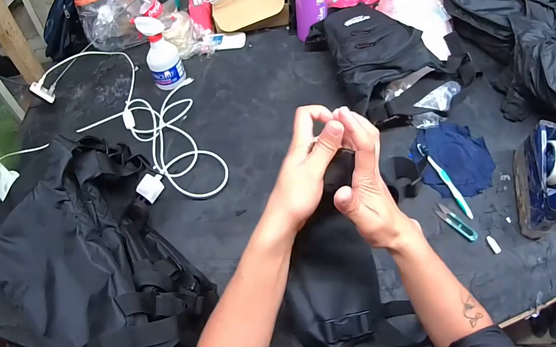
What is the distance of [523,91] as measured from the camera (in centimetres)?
58.1

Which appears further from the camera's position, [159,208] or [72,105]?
[72,105]

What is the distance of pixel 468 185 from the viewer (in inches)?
21.45

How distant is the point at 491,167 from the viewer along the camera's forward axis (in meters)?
0.56

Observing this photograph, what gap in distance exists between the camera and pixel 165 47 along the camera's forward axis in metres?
0.67

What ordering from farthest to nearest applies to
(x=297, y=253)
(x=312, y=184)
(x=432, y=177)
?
(x=432, y=177) > (x=297, y=253) > (x=312, y=184)

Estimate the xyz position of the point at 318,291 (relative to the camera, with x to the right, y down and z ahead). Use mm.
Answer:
(47, 146, 379)

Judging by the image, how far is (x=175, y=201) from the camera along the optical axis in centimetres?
59.2

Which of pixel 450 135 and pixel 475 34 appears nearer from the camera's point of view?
pixel 450 135

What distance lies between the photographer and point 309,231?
42.6 cm

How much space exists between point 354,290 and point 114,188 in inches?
15.29

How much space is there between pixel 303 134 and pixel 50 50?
96.7 cm

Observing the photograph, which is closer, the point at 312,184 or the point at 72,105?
the point at 312,184

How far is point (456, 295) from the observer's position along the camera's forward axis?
0.31 meters

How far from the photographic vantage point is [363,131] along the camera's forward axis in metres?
0.29

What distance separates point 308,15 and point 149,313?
699 mm

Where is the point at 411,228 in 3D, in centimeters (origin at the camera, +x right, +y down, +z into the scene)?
(14.2, 6.2, 32.5)

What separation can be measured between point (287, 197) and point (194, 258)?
0.31 meters

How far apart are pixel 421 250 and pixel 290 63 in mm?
573

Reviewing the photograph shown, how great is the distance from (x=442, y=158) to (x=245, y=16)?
1.959 feet

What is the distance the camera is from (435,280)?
31.1cm

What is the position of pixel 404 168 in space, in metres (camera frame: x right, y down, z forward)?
(0.224, -0.006, 0.550)

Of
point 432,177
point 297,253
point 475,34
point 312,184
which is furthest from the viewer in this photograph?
point 475,34
